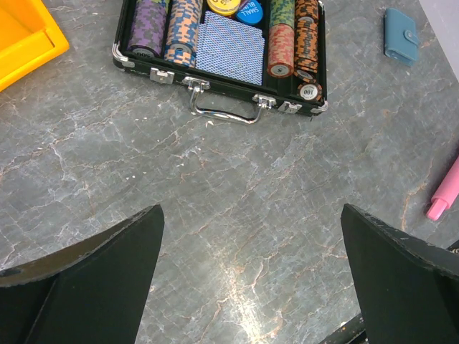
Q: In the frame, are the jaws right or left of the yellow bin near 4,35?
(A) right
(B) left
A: A
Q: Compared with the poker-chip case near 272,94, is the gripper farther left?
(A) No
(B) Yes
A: B
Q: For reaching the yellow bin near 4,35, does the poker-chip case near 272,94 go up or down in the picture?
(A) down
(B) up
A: B
